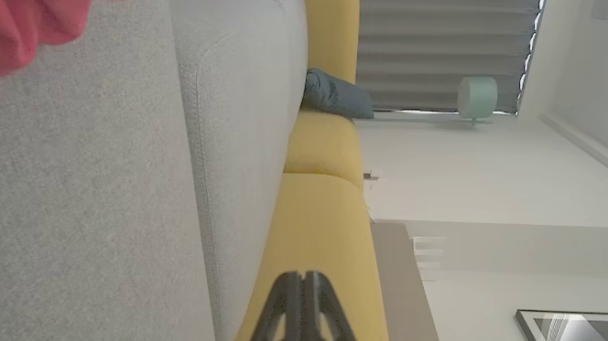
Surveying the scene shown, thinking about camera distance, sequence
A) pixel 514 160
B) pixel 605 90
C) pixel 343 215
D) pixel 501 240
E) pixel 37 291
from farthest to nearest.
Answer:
1. pixel 605 90
2. pixel 514 160
3. pixel 501 240
4. pixel 343 215
5. pixel 37 291

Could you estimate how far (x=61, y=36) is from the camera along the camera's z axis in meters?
0.192

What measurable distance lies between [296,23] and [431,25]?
2006mm

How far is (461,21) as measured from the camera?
364.8 centimetres

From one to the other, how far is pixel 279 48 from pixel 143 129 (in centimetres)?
106.1

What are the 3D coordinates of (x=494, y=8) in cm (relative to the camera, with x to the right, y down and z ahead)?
(143.6, -121.2, 361.2)

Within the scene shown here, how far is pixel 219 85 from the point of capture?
25.42 inches

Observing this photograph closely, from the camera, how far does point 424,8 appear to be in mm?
3621

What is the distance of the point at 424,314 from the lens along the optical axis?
56.99 inches

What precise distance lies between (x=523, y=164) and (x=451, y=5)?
1.451m

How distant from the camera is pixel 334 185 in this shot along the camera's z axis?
1.674 metres

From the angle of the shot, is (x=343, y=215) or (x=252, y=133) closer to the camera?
(x=252, y=133)

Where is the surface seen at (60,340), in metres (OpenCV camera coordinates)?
(-0.112, 0.078, 0.194)

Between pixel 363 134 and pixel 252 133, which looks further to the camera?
pixel 363 134

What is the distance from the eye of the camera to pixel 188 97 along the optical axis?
0.591m

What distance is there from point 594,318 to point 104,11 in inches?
87.17

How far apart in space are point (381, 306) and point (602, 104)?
2.898 metres

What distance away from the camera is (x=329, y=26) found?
2762 mm

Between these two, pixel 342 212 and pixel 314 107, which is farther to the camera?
pixel 314 107

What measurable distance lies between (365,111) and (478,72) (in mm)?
1672

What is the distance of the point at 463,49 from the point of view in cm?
372.0

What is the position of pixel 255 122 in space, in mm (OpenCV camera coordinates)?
(-89, -86, 855)

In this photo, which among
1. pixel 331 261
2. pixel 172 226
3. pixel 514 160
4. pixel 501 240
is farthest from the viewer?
pixel 514 160
